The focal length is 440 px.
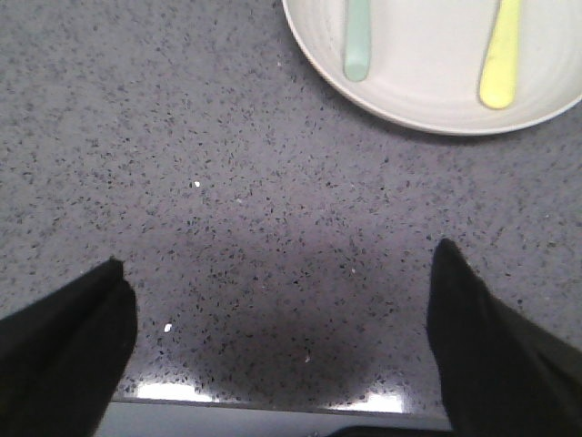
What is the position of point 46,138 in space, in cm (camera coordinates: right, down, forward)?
(-15.5, -3.8, 28.5)

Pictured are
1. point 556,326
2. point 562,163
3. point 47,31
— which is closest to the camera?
point 556,326

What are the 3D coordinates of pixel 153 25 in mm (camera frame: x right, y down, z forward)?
(-97, -121, 315)

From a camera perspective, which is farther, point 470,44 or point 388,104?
point 470,44

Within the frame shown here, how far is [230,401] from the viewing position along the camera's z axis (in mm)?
236

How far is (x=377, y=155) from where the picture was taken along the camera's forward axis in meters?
0.29

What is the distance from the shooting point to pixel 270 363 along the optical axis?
0.24 meters

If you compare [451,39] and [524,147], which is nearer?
[524,147]

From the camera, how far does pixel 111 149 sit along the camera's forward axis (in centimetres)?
28.3

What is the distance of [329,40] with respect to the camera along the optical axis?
31.0 cm

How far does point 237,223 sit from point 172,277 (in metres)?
0.05

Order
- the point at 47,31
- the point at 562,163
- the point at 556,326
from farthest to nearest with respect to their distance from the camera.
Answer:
1. the point at 47,31
2. the point at 562,163
3. the point at 556,326

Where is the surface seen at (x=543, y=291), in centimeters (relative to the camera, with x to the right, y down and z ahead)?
(14.4, 5.4, 25.8)

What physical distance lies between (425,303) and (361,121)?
12.1 cm

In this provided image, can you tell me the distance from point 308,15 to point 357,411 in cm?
24.9

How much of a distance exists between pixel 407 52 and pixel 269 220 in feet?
0.51

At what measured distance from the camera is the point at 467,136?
0.29 meters

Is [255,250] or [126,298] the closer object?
[126,298]

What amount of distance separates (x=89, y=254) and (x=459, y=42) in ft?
0.92

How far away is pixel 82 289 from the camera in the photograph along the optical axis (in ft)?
0.27

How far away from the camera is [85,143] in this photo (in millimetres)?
284

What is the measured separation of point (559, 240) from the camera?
268mm
